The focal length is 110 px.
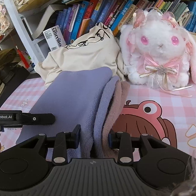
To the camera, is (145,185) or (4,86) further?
(4,86)

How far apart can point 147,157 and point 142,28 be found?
215 millimetres

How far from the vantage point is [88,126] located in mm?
117

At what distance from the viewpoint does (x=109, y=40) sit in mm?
289

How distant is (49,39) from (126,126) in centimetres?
36.9

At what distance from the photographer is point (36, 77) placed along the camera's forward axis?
0.50m

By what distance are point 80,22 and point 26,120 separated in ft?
1.16

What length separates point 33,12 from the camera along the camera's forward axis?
0.32 m

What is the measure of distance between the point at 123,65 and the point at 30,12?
17.53 inches

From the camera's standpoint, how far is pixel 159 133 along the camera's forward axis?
166 millimetres

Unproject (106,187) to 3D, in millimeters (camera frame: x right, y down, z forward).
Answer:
(4, 39, 37)

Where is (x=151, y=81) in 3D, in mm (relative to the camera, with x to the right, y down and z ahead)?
(121, -37, 234)

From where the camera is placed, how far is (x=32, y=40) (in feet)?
1.19

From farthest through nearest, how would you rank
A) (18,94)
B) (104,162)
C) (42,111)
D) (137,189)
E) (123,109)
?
(18,94)
(123,109)
(42,111)
(104,162)
(137,189)

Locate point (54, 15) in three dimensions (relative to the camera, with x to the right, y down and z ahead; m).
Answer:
(-0.157, -0.314, 0.317)

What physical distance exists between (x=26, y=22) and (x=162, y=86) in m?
0.53

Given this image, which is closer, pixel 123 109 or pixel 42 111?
pixel 42 111

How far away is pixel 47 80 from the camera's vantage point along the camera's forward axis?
0.36m

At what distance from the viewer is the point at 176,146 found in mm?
138

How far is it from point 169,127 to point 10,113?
25.2cm

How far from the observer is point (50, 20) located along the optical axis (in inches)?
12.87

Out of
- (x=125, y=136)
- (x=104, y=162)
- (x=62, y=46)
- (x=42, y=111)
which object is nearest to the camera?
(x=104, y=162)

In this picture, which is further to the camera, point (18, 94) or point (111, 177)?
point (18, 94)
